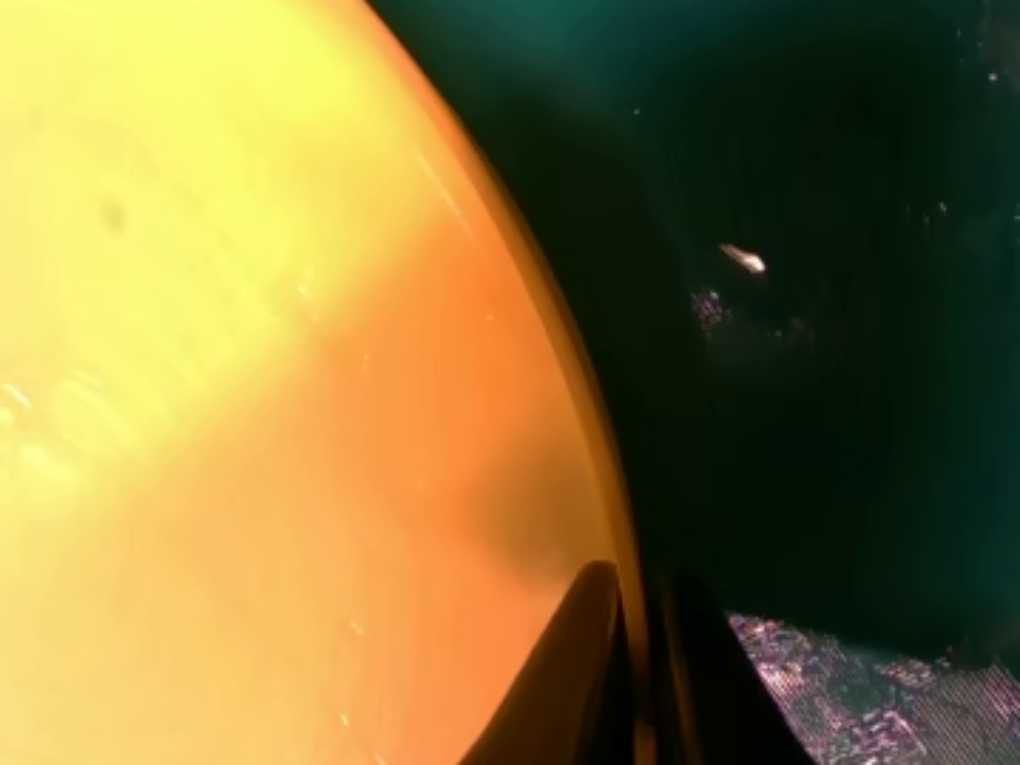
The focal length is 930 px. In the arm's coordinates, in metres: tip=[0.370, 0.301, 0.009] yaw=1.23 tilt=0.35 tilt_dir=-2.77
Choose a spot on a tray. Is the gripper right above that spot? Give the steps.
Tray: pixel (163, 311)
Where the gripper would land: (659, 565)
Error right in the picture ~ -0.062 m
Error up in the picture ~ 0.028 m
Picture right, in the arm's axes = (cos(yaw), sin(yaw)) = (cos(1.23), sin(1.23)) = (0.334, 0.942)
Picture up, in the arm's axes = (-sin(yaw), cos(yaw)) = (-0.942, 0.334)
Move = error right * picture right + error up * picture up = -0.062 * (0.334, 0.942) + 0.028 * (-0.942, 0.334) = (-0.047, -0.049) m
Target = tip + move = (0.370, 0.301) + (-0.047, -0.049) = (0.323, 0.252) m
Distance to move = sqrt((-0.047)**2 + (-0.049)**2) = 0.068 m
Lined up (within 0.02 m)? 0.068 >= 0.02, so no
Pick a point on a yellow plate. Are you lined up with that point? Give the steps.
Yellow plate: pixel (109, 339)
Where the gripper would land: (659, 565)
Error right in the picture ~ -0.071 m
Error up in the picture ~ 0.024 m
Picture right, in the arm's axes = (cos(yaw), sin(yaw)) = (cos(1.23), sin(1.23)) = (0.334, 0.942)
Picture up, in the arm's axes = (-sin(yaw), cos(yaw)) = (-0.942, 0.334)
Move = error right * picture right + error up * picture up = -0.071 * (0.334, 0.942) + 0.024 * (-0.942, 0.334) = (-0.046, -0.059) m
Target = tip + move = (0.370, 0.301) + (-0.046, -0.059) = (0.324, 0.242) m
Distance to move = sqrt((-0.046)**2 + (-0.059)**2) = 0.075 m
Lined up (within 0.02 m)? 0.075 >= 0.02, so no
